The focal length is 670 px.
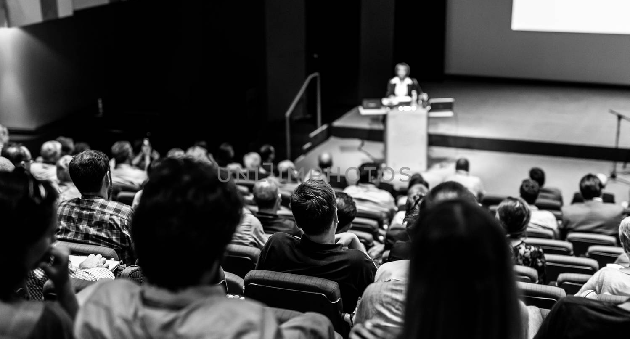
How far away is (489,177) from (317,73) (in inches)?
123

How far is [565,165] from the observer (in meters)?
8.67

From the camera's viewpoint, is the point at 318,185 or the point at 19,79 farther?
the point at 19,79

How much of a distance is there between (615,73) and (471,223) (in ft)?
37.1

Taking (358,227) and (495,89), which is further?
(495,89)

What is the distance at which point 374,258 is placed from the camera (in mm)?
4143

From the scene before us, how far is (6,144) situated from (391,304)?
5904 mm

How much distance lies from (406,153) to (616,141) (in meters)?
2.70

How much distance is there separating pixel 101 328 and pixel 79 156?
2.03 m

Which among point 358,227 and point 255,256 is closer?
point 255,256

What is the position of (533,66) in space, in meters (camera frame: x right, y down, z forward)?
(3.82, -1.81, 11.71)

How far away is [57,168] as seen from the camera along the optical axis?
4822mm

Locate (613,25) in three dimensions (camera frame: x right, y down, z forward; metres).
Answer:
(4.63, -2.24, 10.38)

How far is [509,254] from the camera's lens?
1120mm

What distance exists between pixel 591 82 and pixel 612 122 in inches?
80.7

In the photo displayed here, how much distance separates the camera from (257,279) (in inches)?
101

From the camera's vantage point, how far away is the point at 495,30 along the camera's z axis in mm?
11740

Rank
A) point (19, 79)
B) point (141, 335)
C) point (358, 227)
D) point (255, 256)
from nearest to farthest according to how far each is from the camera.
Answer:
point (141, 335) < point (255, 256) < point (358, 227) < point (19, 79)

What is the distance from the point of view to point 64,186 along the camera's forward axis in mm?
4779

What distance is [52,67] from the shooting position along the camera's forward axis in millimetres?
9081

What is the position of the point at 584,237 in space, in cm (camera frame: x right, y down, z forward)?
(198, 50, 489)

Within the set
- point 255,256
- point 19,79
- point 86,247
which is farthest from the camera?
point 19,79

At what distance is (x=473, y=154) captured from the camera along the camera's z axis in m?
9.14
